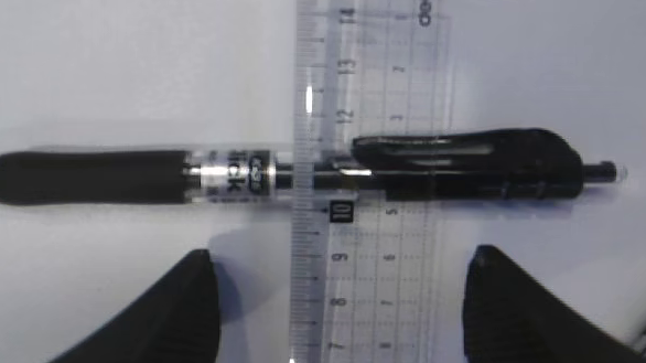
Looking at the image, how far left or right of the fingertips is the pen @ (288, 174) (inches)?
Left 0.4 in.
